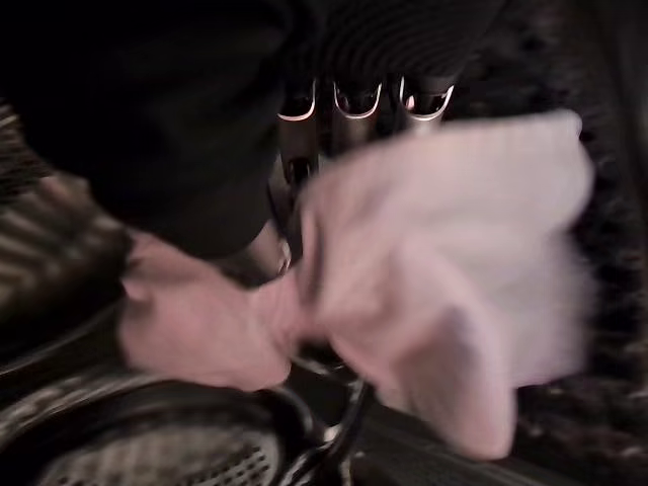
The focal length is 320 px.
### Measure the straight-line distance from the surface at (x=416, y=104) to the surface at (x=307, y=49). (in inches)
1.8 in.

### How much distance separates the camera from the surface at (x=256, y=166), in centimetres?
6.8 cm.

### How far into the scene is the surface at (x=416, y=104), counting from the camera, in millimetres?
94 mm.

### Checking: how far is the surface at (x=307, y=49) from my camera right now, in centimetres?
6.3 cm.

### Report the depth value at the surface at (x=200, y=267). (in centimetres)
12.5 cm.

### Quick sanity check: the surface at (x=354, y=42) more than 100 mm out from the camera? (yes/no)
No.

